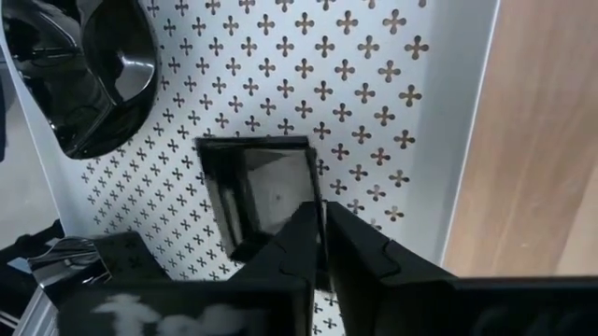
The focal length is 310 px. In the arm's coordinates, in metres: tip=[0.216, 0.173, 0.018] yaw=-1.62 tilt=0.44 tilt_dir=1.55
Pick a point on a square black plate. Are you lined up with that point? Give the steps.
Square black plate: at (257, 191)
Where the gripper would land: (346, 191)
Gap right in the picture ~ -0.042 m
Gap up in the picture ~ -0.006 m
Picture right, in the arm's axes = (cos(yaw), sin(yaw)) = (cos(-1.62), sin(-1.62)) = (-0.049, -0.999)
Picture up, in the arm's axes = (-sin(yaw), cos(yaw)) = (0.999, -0.049)
Move = gap right * picture right + gap up * picture up = -0.042 * (-0.049, -0.999) + (-0.006) * (0.999, -0.049) = (-0.004, 0.042) m
Goal = tip + move = (0.216, 0.173) + (-0.004, 0.042) = (0.212, 0.215) m
Distance to move = sqrt((-0.004)**2 + 0.042**2) = 0.042 m
Lined up (within 0.02 m)? 0.042 >= 0.02, so no
